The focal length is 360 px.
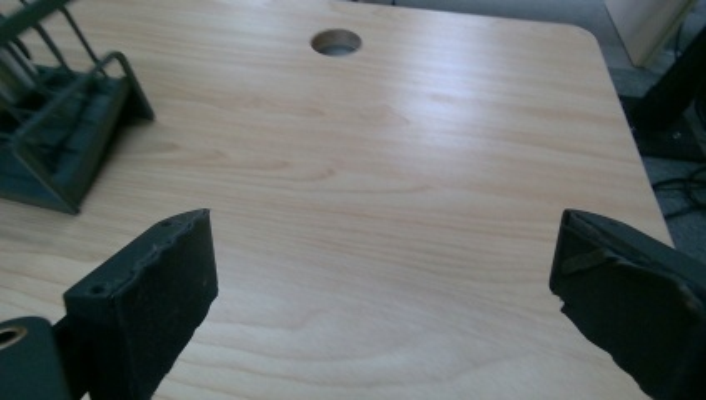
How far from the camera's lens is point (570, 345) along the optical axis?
18.1cm

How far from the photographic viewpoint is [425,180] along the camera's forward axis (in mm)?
245

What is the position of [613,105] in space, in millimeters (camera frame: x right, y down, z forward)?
(213, -76, 292)

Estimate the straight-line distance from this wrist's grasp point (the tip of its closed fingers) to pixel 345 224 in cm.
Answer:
11.3

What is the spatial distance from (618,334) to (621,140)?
26.0cm

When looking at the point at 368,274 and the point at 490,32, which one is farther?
the point at 490,32

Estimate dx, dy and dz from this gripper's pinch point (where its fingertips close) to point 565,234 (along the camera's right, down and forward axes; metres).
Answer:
(0.039, 0.001, -0.031)

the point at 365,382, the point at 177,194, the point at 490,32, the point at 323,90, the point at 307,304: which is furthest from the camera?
the point at 490,32

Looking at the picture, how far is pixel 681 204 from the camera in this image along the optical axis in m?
1.069

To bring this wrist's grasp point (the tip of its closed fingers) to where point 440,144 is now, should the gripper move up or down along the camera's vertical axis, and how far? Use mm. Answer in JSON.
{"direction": "up", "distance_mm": 47}

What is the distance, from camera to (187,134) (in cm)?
27.2

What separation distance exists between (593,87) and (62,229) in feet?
1.348

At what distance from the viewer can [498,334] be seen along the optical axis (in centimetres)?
18.4

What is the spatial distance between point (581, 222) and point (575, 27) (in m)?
0.384

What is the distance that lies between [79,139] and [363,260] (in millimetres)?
196

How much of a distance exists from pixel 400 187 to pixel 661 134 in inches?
57.01

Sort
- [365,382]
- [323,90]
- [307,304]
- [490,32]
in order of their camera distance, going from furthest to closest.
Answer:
1. [490,32]
2. [323,90]
3. [307,304]
4. [365,382]

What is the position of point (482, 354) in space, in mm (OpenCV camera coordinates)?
(64, 77, 179)

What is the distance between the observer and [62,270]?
0.673ft

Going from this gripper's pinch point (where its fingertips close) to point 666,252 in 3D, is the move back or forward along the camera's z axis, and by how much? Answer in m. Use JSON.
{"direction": "back", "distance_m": 0.047}

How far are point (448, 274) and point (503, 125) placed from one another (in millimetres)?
138

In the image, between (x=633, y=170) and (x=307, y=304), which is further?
(x=633, y=170)

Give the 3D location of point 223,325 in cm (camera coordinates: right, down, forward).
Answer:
(-6.6, 6.5, 18.7)

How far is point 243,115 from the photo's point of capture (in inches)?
11.21

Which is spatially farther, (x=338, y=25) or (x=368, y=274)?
(x=338, y=25)

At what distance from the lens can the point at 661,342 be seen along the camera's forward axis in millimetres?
60

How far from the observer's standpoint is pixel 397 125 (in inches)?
10.95
